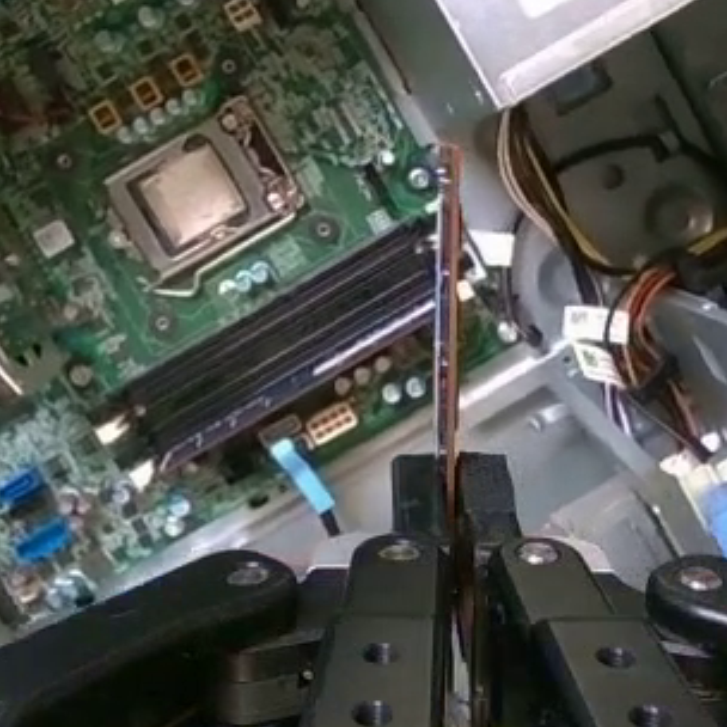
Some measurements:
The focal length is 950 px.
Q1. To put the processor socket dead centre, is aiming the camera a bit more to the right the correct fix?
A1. no

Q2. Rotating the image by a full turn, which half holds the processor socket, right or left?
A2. left

